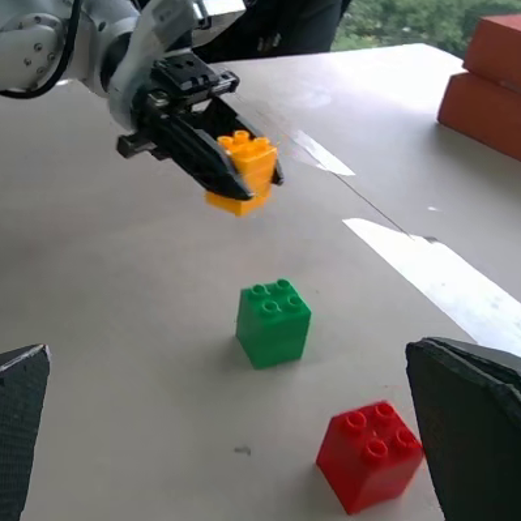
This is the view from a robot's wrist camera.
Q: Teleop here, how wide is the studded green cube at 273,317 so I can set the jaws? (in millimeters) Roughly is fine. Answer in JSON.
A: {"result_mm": 42}
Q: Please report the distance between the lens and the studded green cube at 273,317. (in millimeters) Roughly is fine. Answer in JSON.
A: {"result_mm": 278}
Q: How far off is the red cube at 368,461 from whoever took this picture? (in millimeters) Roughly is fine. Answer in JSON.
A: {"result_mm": 212}
